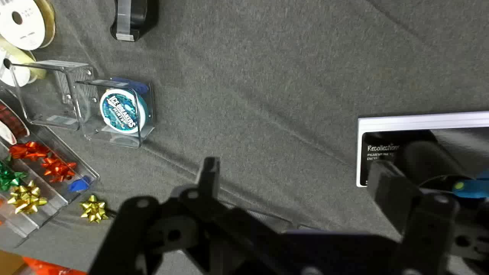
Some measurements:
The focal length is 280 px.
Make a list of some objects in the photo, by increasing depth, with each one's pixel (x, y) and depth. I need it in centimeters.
1. black tape dispenser: [133, 18]; 38.1 cm
2. round mint container: [118, 110]; 45.6 cm
3. clear plastic tray: [89, 94]; 46.5 cm
4. clear plastic tray: [49, 101]; 53.1 cm
5. red gift bow: [32, 150]; 56.3 cm
6. red gift bow: [61, 171]; 57.9 cm
7. clear plastic tray: [17, 228]; 59.5 cm

